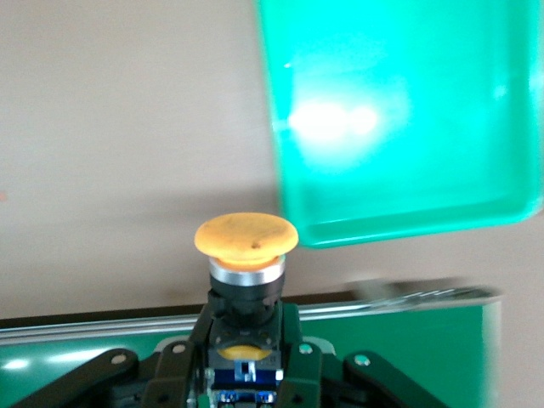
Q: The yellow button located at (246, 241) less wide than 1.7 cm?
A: no
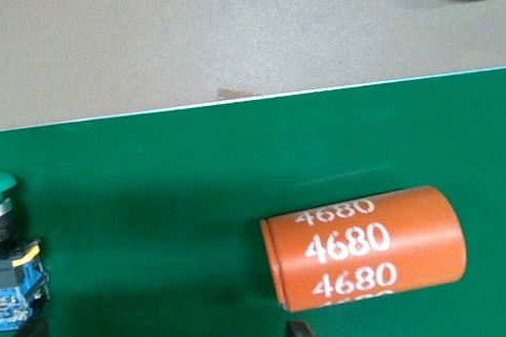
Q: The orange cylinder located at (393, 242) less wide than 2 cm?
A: no
